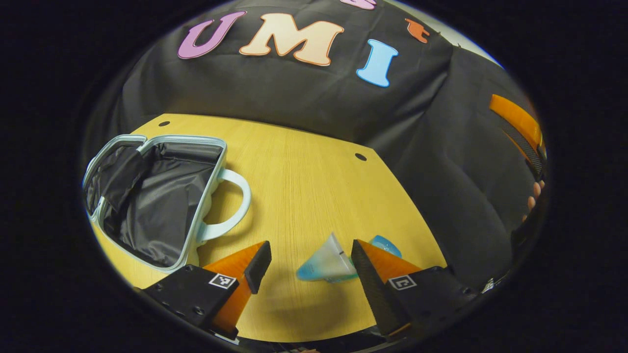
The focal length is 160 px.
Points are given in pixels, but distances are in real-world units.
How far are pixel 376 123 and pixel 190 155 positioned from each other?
0.73 metres

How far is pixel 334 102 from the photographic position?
1.814 ft

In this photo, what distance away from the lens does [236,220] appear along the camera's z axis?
0.622ft

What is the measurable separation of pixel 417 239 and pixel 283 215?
1.138 ft

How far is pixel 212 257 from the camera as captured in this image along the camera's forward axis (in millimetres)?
168

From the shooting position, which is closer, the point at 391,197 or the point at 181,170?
the point at 181,170

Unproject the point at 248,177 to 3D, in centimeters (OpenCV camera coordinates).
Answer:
(-14.7, -0.7, 33.2)

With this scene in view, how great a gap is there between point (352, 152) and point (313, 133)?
0.19m

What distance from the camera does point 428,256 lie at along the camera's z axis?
281 mm

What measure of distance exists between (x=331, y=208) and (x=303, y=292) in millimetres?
205

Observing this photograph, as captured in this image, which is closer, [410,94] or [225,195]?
[225,195]

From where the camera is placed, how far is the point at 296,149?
1.621ft

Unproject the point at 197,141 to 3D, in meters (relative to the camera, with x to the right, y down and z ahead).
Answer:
(-0.253, -0.096, 0.265)

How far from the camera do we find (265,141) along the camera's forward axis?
47.8cm

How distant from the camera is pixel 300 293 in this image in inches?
6.65

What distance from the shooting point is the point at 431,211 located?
0.64 metres

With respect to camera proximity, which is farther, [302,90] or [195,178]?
[302,90]
